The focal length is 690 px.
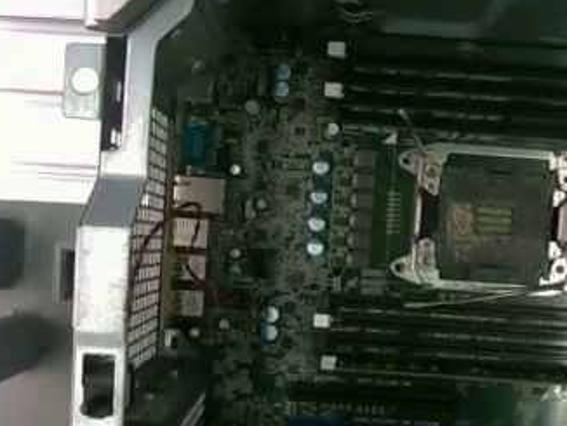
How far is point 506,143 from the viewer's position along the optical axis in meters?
0.357

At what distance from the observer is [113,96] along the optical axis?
0.231m

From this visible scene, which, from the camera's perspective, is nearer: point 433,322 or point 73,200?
point 433,322

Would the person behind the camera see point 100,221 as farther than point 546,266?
No

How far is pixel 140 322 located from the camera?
0.293 m

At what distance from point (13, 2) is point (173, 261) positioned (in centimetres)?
17.2

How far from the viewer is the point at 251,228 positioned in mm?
363

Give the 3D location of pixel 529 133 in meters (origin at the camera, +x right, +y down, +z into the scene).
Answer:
(0.128, -0.041, 0.357)

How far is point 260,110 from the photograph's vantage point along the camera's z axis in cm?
36.5

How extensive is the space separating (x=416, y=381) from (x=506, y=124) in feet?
0.468

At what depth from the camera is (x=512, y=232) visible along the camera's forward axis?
35.3 centimetres

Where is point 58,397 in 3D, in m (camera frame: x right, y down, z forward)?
(-0.123, 0.101, 0.374)

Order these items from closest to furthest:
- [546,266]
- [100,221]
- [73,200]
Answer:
1. [100,221]
2. [546,266]
3. [73,200]

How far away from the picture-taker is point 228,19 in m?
0.308

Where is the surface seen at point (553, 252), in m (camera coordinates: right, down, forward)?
(0.142, 0.021, 0.353)

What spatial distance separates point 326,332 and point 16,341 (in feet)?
0.517

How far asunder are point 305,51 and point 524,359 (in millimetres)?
198

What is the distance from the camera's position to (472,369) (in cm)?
35.3

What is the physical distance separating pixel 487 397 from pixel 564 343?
0.049 m

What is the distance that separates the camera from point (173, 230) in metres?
0.337

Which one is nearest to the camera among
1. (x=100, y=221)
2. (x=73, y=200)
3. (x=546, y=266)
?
(x=100, y=221)

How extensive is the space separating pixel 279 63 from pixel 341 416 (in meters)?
0.188
